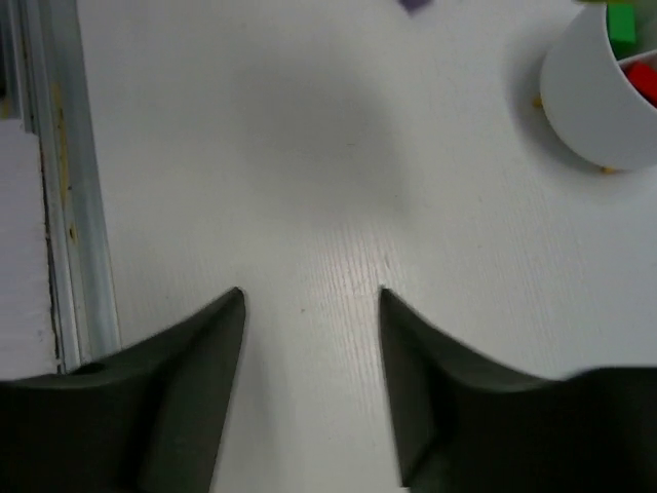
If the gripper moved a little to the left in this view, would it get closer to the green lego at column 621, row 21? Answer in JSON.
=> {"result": "no"}
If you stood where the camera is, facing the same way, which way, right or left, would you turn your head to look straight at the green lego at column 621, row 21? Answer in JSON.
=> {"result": "right"}
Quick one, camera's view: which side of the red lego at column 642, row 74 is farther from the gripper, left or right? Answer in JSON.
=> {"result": "right"}
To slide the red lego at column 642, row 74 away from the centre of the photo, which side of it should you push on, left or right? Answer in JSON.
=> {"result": "left"}
